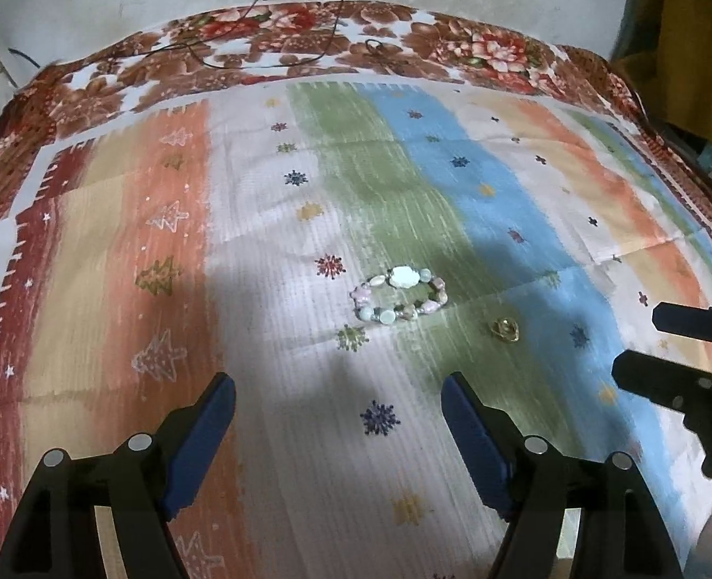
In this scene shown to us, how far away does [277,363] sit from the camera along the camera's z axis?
20.3 cm

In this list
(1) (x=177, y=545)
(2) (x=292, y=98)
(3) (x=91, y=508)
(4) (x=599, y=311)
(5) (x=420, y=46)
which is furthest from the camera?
(5) (x=420, y=46)

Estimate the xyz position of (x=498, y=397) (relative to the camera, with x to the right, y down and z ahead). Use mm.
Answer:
(99, 73, 205)

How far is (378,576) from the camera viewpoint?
13.2 cm

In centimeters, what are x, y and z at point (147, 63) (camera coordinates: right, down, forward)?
(-41.2, -46.2, 45.2)

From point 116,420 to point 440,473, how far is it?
0.683 ft

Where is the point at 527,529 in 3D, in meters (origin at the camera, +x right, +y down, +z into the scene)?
(0.035, 0.047, 0.046)

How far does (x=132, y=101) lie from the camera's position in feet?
1.318

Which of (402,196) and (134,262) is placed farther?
(402,196)

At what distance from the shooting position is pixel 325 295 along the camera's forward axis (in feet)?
0.771

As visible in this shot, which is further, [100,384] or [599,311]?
[599,311]

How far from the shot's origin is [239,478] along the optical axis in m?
0.158

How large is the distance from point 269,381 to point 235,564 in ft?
0.382

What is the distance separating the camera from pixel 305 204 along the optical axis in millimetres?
285

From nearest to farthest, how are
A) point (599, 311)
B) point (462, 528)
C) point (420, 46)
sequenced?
point (462, 528) → point (599, 311) → point (420, 46)

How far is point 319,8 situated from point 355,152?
24.13 inches

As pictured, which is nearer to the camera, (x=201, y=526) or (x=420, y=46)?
(x=201, y=526)

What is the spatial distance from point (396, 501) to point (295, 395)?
0.291ft

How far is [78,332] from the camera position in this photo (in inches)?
7.47

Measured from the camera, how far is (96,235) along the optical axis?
0.242m

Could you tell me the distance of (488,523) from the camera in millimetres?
154

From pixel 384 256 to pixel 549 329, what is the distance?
0.498ft

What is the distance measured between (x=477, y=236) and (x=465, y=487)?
8.30 inches
